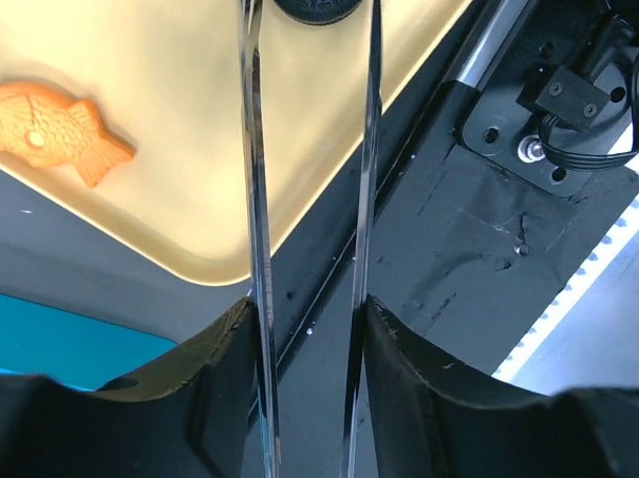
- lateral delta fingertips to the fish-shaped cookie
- Best guess: 11.2 centimeters to the left.
